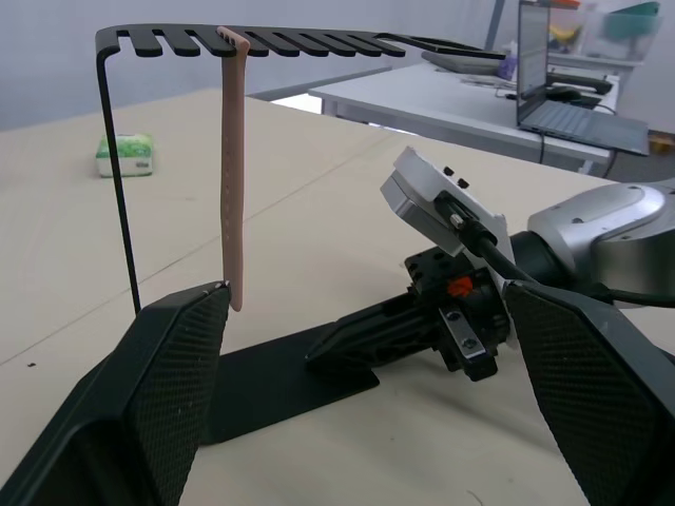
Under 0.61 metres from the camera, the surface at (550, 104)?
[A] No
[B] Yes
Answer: A
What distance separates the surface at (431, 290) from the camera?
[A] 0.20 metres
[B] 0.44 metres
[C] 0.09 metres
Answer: A
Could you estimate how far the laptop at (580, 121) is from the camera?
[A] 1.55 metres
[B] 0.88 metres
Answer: B
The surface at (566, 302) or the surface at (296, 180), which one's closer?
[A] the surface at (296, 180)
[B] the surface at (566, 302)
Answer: B
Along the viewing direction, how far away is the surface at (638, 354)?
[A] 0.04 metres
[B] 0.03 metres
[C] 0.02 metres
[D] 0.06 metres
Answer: D
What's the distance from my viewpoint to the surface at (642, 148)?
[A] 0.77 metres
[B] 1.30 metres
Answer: A
